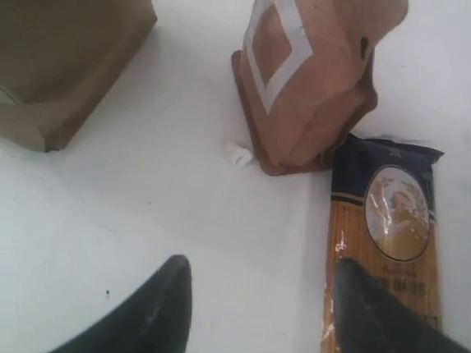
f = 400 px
Q: Is the brown paper bag at (x=66, y=48) on the left or right of the gripper as seen in the photo?
A: Left
Q: Along the gripper's pointing direction, would the brown paper bag at (x=66, y=48) lie beyond a 0.39 metres advance? True or false?
A: False
Q: In the wrist cam view, is the brown paper bag at (x=66, y=48) up or down from where the gripper points, and by how much in meters?
A: Up by 0.059 metres
